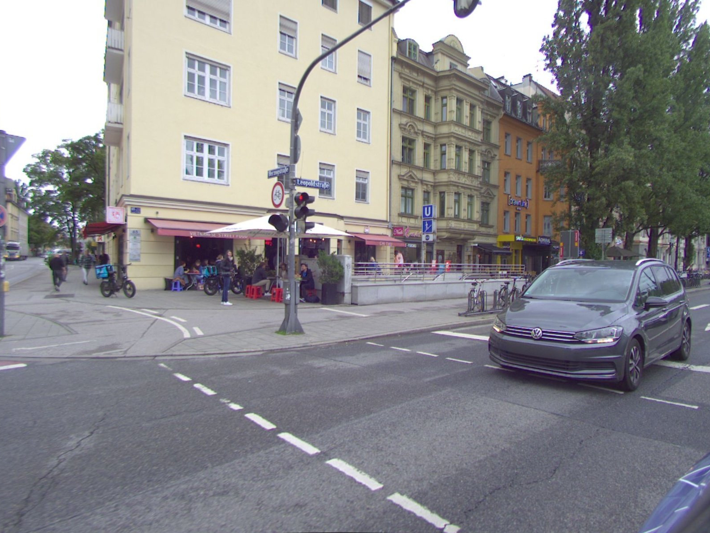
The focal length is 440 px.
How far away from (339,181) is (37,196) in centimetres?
4725

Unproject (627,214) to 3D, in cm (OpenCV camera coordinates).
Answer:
(1968, -365, 3255)

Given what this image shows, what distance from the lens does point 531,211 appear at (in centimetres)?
4207

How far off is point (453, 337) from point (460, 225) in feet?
78.0

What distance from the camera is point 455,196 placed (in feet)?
105

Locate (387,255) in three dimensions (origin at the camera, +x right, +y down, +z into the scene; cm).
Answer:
(212, -71, 2884)

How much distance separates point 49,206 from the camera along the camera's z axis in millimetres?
54108

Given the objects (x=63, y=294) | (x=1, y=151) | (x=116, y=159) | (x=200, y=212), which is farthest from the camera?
(x=116, y=159)

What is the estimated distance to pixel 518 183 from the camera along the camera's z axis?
135ft

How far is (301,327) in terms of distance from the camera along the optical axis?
9560 mm

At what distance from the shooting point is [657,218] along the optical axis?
38.2m

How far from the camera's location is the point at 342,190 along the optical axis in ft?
85.7

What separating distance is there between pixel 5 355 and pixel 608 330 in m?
8.90

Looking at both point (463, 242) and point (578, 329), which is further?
point (463, 242)

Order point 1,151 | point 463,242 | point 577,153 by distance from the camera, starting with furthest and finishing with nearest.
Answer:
1. point 463,242
2. point 577,153
3. point 1,151

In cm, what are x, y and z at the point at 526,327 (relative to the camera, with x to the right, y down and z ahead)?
(228, 78, 593)

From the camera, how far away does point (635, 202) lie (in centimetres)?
3106

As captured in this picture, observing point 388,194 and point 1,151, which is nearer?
point 1,151

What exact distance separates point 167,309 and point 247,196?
33.9ft

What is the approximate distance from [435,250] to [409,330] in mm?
22614

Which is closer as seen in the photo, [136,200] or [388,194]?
[136,200]

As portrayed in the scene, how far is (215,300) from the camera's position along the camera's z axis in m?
15.1

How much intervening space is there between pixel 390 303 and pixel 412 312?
2.43m
